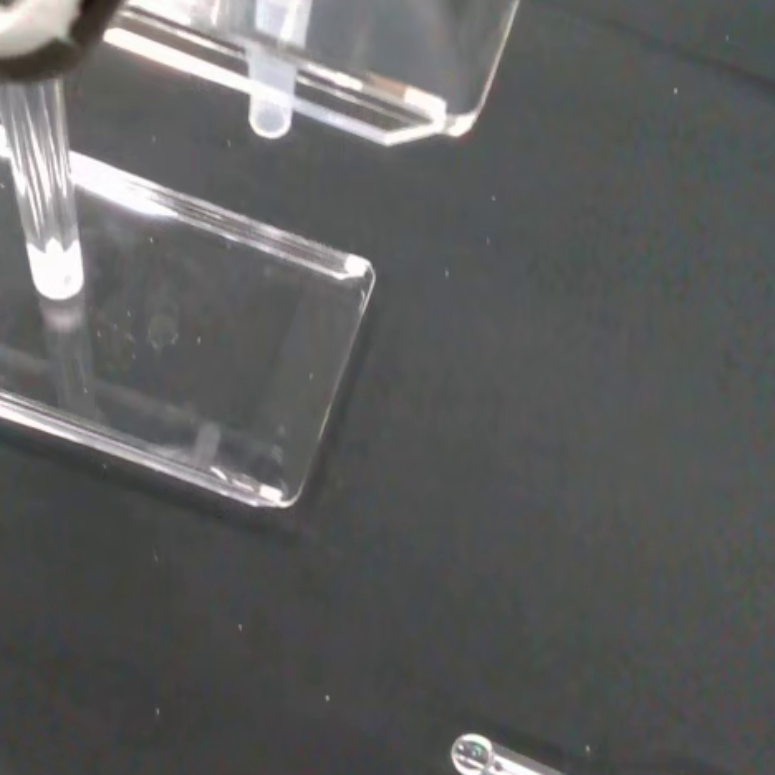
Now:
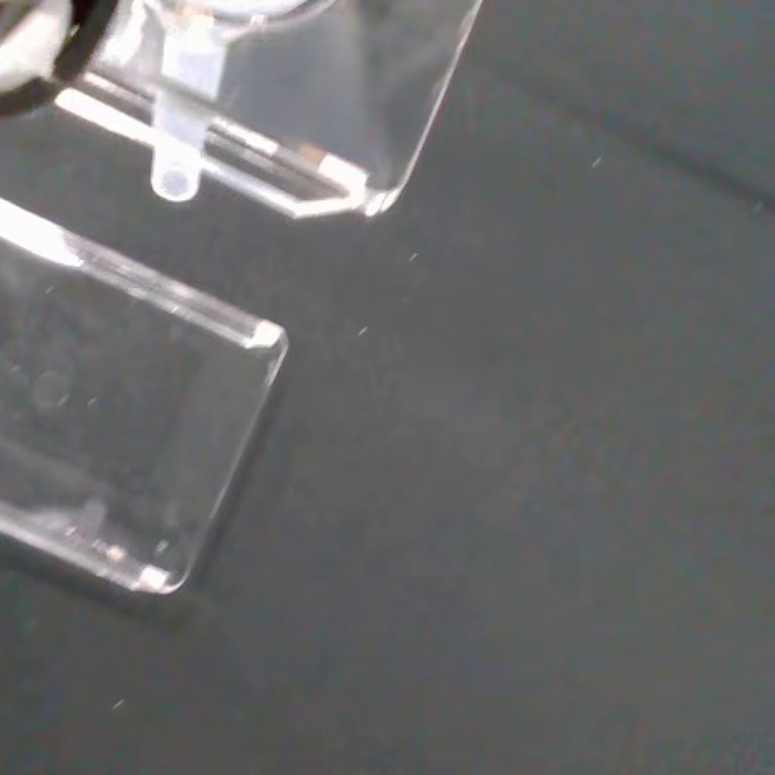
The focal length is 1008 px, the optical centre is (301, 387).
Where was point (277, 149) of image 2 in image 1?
[362, 87]
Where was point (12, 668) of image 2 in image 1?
[149, 581]
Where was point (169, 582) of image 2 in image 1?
[284, 498]
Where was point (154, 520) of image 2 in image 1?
[266, 444]
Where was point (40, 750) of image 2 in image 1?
[181, 652]
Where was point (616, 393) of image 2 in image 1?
[701, 299]
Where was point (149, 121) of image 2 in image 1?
[244, 72]
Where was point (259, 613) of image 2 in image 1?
[366, 524]
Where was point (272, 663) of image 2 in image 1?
[382, 568]
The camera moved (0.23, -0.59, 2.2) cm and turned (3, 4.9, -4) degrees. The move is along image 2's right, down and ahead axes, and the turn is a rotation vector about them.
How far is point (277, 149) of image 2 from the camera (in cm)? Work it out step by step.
In image 1: (362, 87)
Lens distortion: small
Without the rotation = (362, 87) rotated by (-3, -4.9, 4) degrees = (294, 146)
Shift in x = 294 - 277 = 17 px
Pixels from centre = 294 - 301 = -7 px
Depth = (focal length · move right - pixels from centre · move ahead) / shift = (1008 · 0.23 - (-7) · 2.2) / 17 = (231.84 - (-15.4)) / 17 = 247.24 / 17 = 14.5 cm
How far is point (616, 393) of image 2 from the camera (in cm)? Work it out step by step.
In image 1: (701, 299)
Lens distortion: small
Without the rotation = (701, 299) rotated by (-3, -4.9, 4) degrees = (607, 378)
Shift in y = 378 - 393 = -15 px
Pixels from centre = 378 - 387 = -9 px
Depth = (focal length · move down - pixels from centre · move ahead) / shift = (1008 · (-0.59) - (-9) · 2.2) / (-15) = (-594.72 - (-19.8)) / (-15) = -574.92 / (-15) = 38.3 cm
